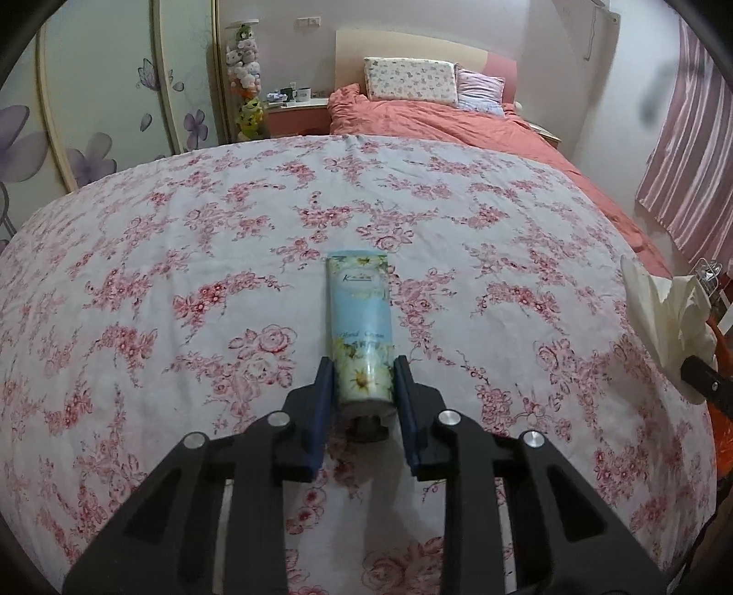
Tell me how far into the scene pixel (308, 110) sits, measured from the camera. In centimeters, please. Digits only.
150.4

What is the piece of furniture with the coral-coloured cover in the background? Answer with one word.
Bed

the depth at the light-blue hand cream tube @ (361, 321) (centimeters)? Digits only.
12.7

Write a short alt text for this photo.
Gripper reaching for a tube on a floral cloth

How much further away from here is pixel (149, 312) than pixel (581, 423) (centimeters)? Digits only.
2.8

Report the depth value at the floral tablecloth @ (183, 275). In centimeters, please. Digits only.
16.1

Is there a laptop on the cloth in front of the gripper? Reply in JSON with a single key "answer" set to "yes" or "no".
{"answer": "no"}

